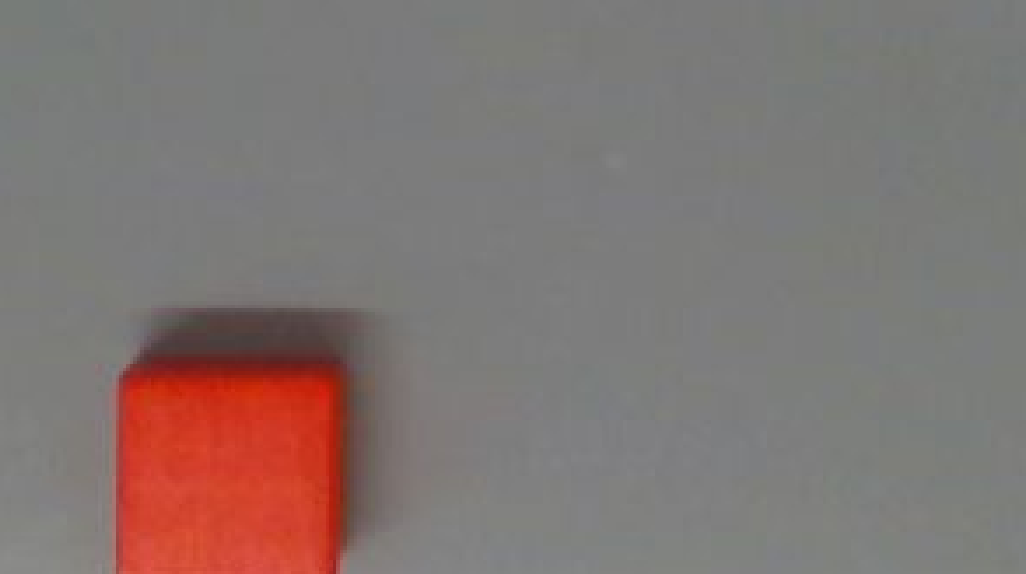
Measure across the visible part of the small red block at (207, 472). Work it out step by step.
True size: about 4.5 cm
Edges: (117, 472), (341, 472)
Size in the image = 341 - 117 = 224 px
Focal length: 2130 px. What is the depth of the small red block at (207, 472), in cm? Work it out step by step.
Distance from the camera = focal length * true size / size in the image = 2130 * 4.5 / 224 = 42.8 cm
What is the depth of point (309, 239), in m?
0.451
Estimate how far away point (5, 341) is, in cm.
45.2
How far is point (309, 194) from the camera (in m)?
0.451
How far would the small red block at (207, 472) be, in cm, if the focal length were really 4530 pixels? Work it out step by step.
Distance from the camera = focal length * true size / size in the image = 4530 * 4.5 / 224 = 91.0 cm
